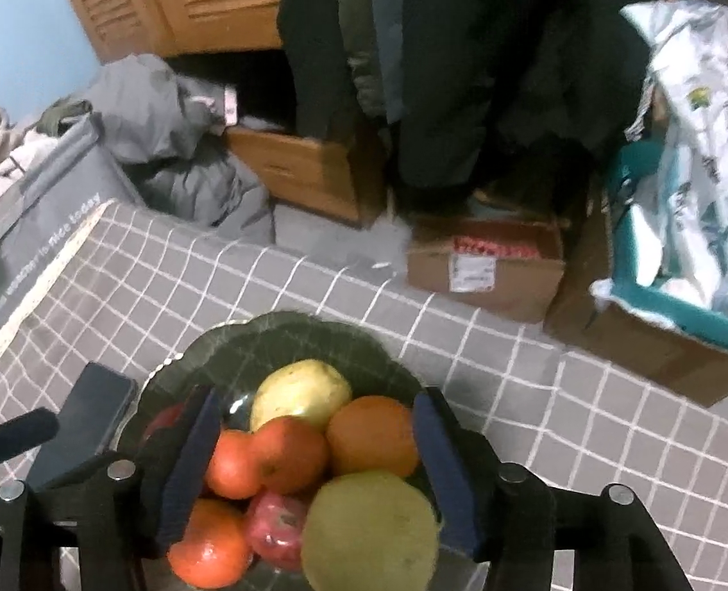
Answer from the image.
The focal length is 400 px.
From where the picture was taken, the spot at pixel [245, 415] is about 0.303 m away.
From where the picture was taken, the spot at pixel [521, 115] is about 0.462 m away.
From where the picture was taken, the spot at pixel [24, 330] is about 0.357 m away.
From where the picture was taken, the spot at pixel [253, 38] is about 0.567 m away.
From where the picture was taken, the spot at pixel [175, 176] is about 0.733 m away.
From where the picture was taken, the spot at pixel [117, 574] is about 0.042 m away.
